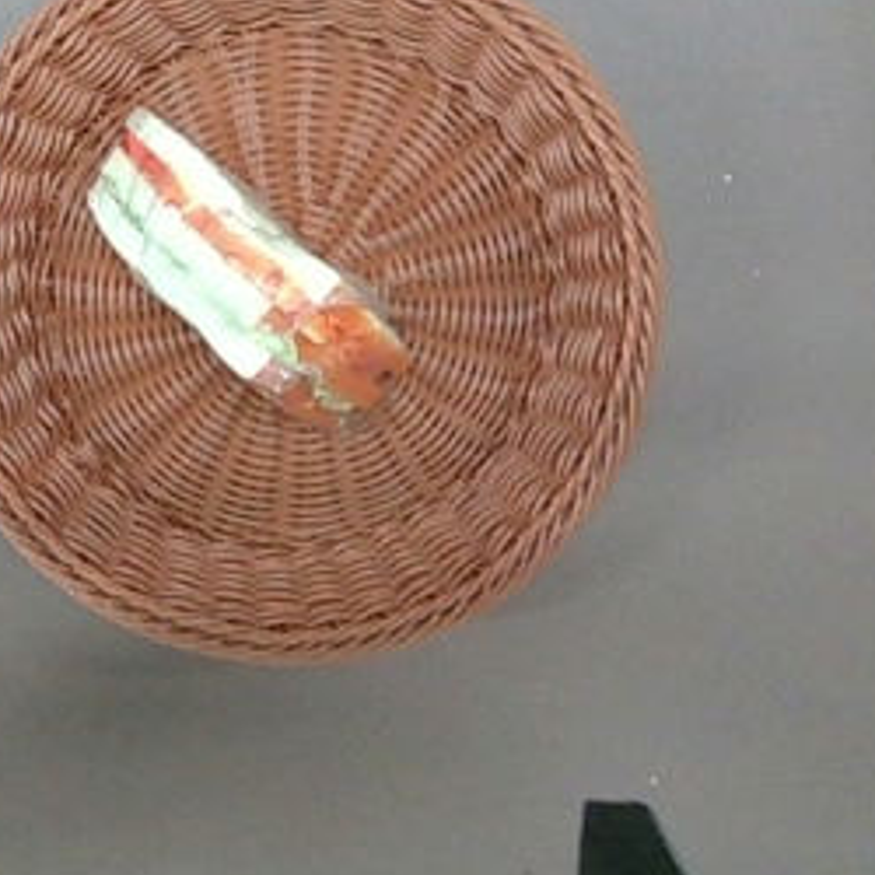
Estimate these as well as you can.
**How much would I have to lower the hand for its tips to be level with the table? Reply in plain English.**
I'd estimate 0.432 meters.

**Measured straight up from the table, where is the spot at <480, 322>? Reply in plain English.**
It's 0.015 meters up.

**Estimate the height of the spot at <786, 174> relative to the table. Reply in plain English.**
It's 0.000 meters up.

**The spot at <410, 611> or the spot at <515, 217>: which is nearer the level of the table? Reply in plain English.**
It's the spot at <515, 217>.

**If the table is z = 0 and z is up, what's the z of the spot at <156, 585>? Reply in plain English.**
It's 0.045 meters up.

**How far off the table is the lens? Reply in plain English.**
It's 0.584 meters up.

